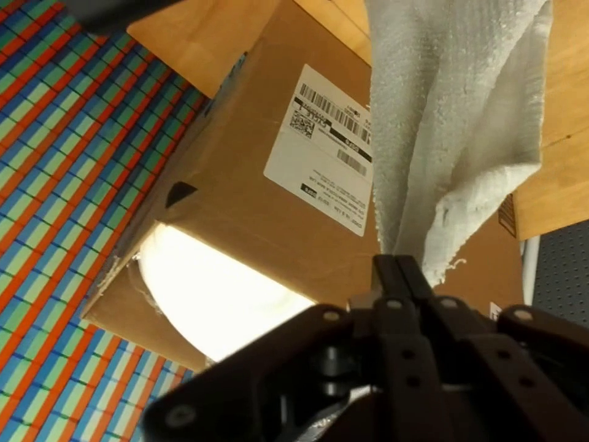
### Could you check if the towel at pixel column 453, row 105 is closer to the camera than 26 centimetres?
yes

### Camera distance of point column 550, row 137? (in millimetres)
531 millimetres

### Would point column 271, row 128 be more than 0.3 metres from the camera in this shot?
yes

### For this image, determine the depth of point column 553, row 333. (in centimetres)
10.9 centimetres

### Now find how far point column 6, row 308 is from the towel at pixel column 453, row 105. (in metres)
0.679 metres

